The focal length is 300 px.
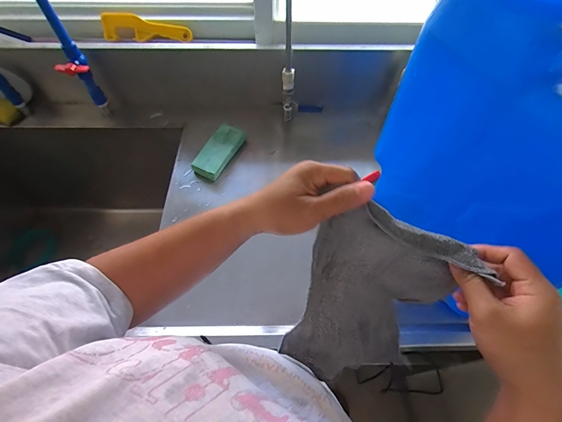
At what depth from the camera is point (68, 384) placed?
0.180 m

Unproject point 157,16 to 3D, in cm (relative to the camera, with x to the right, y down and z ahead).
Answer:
(-29.8, -46.8, 72.8)

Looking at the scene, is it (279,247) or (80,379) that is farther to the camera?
(279,247)

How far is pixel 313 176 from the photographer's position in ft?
0.954

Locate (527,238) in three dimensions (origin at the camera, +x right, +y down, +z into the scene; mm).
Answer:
(284, 32, 349)

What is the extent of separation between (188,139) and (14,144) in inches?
18.39

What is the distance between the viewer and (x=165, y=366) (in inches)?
8.39

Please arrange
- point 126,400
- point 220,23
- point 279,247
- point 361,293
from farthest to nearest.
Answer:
point 220,23 → point 279,247 → point 361,293 → point 126,400

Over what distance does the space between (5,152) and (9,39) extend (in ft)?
0.954

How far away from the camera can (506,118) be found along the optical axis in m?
0.325

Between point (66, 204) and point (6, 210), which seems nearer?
point (6, 210)

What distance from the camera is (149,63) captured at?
727 mm

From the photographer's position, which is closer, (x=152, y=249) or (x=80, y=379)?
(x=80, y=379)

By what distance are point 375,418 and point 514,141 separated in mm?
1192

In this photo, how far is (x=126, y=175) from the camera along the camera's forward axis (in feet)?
3.351

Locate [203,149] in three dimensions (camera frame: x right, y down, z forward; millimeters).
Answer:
(-176, -139, 689)

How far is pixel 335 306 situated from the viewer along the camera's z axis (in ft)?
1.309

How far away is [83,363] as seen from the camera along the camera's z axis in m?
0.195

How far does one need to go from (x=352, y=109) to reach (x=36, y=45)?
0.744m

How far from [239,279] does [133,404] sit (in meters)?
0.365

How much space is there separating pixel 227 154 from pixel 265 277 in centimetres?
30.2

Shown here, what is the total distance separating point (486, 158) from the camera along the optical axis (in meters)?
0.355

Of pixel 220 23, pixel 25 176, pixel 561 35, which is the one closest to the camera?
pixel 561 35
